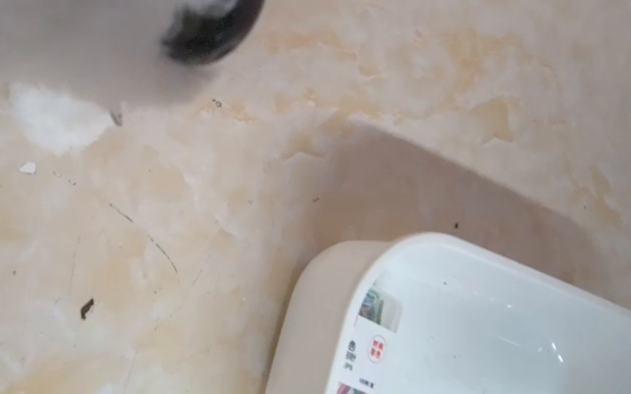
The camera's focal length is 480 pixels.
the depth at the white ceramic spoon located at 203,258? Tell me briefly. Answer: I can't find the white ceramic spoon in this picture.
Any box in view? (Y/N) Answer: Y
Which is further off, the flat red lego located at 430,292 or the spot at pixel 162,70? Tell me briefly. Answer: I don't see any flat red lego in this image.
